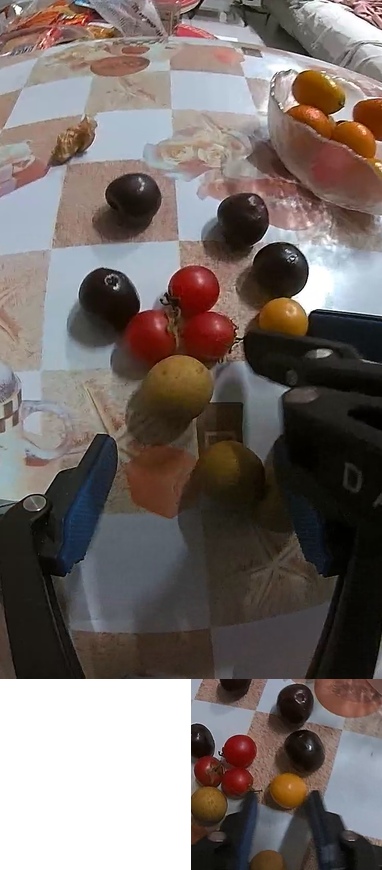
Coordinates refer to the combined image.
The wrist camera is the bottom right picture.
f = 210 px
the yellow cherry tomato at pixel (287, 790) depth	0.117 metres
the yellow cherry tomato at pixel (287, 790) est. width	0.023 metres
